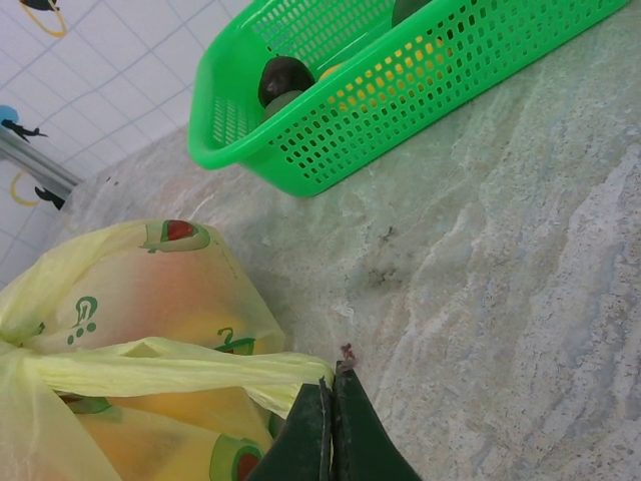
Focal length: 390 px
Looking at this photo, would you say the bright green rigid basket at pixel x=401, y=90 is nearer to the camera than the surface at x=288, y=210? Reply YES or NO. YES
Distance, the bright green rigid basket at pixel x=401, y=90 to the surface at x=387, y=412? 205 mm
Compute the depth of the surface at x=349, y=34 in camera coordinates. 436 mm
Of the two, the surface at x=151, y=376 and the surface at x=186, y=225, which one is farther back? the surface at x=186, y=225
